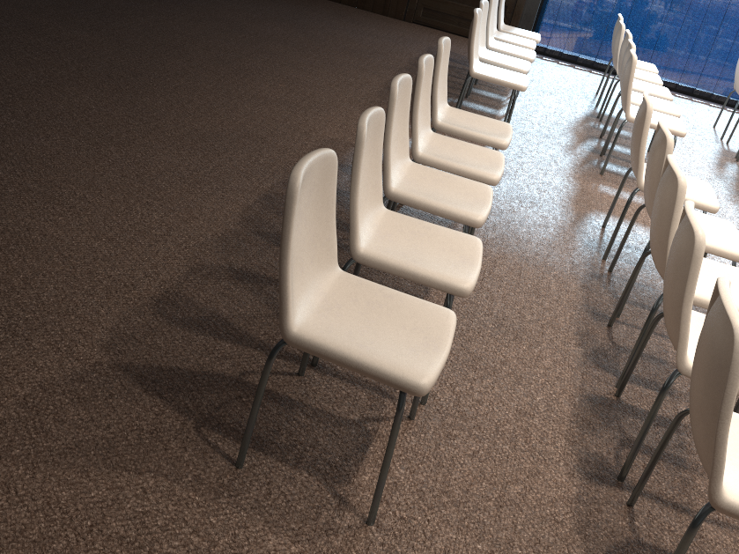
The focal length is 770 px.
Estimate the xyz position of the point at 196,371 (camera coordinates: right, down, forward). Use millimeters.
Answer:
(-585, 314, 2681)

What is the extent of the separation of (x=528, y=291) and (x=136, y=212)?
188cm

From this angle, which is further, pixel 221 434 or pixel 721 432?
pixel 221 434

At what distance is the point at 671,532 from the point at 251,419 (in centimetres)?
137

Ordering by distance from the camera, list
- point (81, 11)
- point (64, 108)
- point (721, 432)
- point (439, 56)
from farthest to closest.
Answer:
1. point (81, 11)
2. point (64, 108)
3. point (439, 56)
4. point (721, 432)

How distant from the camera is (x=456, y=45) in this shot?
29.2ft

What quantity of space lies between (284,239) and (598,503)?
1.36 meters

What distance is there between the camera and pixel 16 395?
238 centimetres

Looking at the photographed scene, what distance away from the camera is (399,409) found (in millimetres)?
2135

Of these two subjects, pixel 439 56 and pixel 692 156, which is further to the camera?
pixel 692 156

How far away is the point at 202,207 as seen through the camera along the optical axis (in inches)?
147

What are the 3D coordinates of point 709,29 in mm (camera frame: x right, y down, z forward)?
(4049, -2927, 8932)

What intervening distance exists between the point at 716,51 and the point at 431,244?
7.70 m

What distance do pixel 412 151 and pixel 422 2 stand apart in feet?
21.0

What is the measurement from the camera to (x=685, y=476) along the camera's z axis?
2838 millimetres

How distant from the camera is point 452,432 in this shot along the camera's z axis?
273 cm

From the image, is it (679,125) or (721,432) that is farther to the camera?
(679,125)

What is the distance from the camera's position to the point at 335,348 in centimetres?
215

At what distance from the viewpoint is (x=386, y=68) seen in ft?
23.3

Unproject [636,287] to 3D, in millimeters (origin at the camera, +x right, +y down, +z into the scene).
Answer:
(1389, 48, 4103)

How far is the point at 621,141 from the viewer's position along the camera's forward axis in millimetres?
6686

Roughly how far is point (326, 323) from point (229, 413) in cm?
52

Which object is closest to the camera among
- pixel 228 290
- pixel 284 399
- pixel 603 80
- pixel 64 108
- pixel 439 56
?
pixel 284 399
